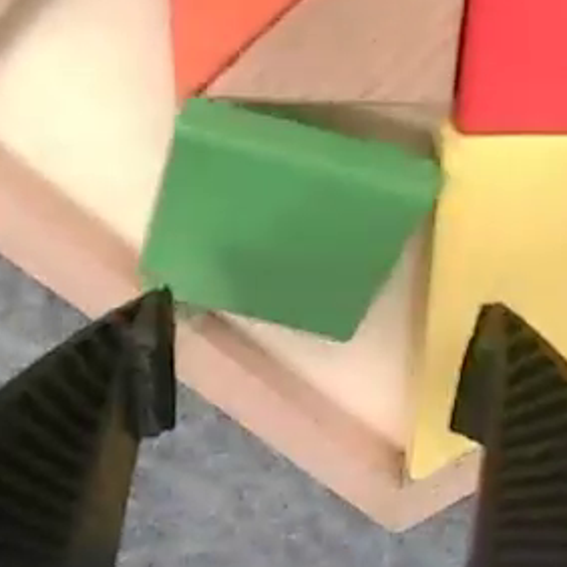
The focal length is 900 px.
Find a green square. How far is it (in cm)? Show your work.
Pixel: (286, 220)
Edge pixels: (160, 191), (401, 252)
Apparent size = √((401 − 160)² + (252 − 191)²) = 249 px
True size ≈ 3.4 cm
Distance from the camera = focal length × true size ÷ apparent size = 900 × 3.4 ÷ 249 = 12.3 cm
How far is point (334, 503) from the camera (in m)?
0.173
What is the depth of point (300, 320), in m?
0.133
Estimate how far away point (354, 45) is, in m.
0.116
